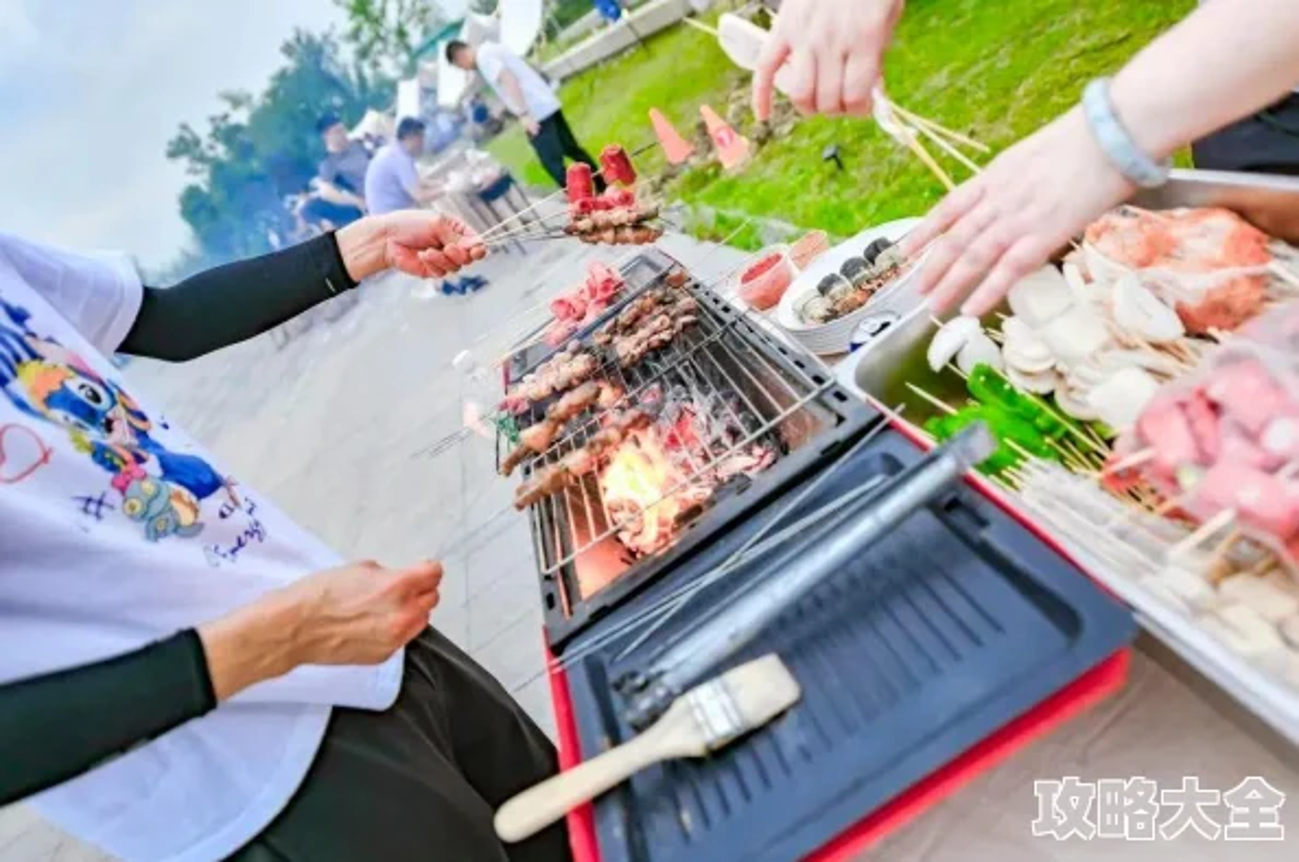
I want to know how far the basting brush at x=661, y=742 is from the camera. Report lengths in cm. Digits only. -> 58
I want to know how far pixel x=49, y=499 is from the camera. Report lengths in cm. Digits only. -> 63
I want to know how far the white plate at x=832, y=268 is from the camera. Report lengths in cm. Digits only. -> 110
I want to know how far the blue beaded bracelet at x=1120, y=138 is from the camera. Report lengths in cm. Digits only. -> 56
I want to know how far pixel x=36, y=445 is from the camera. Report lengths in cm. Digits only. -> 64
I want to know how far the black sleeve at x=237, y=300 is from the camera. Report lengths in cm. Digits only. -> 97
